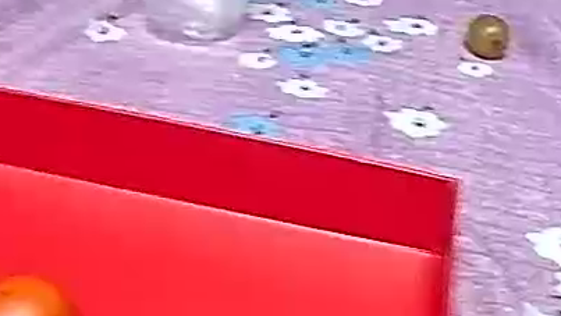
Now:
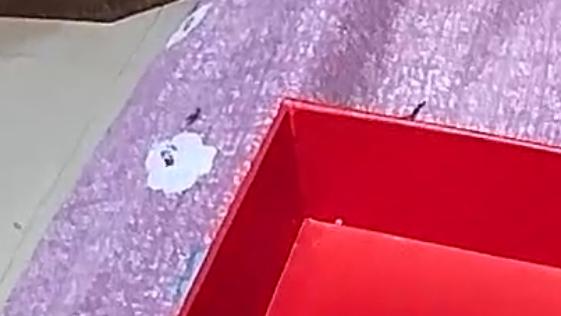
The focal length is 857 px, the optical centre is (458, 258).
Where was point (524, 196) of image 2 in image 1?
out of view
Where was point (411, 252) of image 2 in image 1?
out of view
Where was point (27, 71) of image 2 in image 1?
out of view
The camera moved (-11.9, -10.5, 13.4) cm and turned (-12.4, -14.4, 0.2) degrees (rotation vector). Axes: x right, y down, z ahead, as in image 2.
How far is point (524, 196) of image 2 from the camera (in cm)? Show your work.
In image 1: out of view, so can't triangulate
Estimated depth ≈ 17.0 cm
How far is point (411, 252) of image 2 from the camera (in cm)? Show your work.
In image 1: out of view, so can't triangulate
Estimated depth ≈ 18.4 cm
